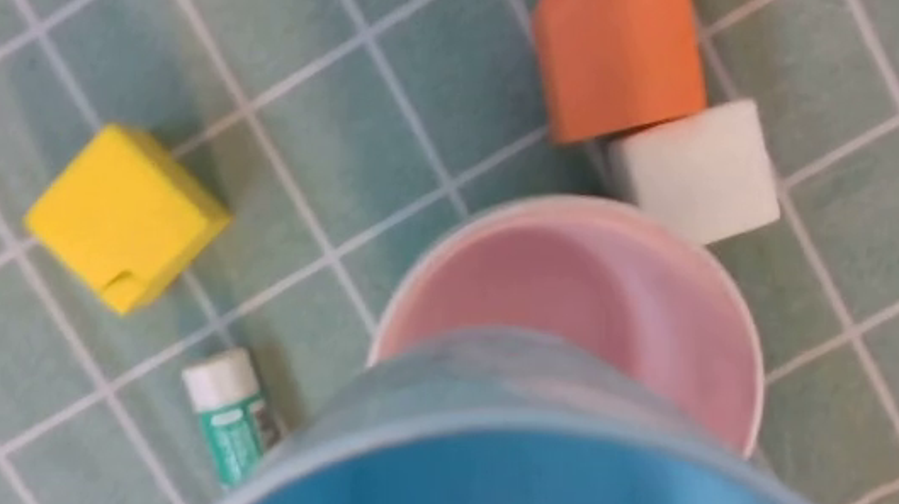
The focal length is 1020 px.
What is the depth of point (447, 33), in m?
0.289
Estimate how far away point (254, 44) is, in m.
0.292
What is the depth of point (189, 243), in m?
0.273
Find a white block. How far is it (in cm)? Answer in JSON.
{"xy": [697, 172], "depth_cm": 26.4}
